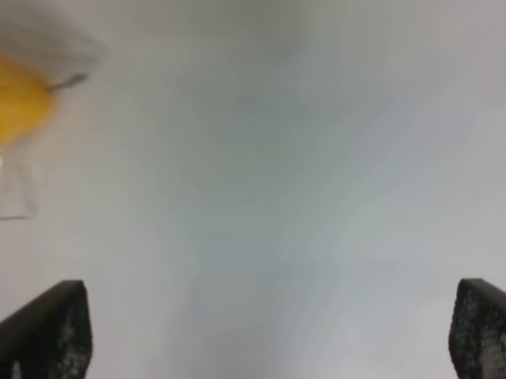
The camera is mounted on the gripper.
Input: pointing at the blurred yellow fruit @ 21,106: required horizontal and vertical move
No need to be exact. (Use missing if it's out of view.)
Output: 133 mm to the left; 15 mm up.
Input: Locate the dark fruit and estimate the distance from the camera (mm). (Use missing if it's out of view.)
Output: missing
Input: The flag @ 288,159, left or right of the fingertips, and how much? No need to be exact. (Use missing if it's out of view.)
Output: missing
